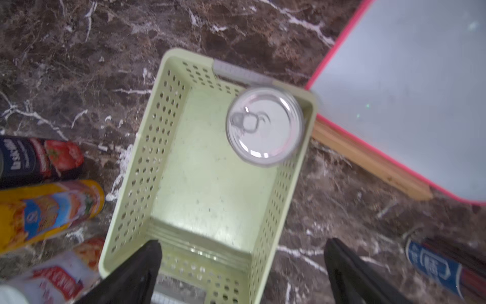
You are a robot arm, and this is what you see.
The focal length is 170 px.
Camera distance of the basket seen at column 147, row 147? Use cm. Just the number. 24
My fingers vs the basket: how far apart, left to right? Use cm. left: 14
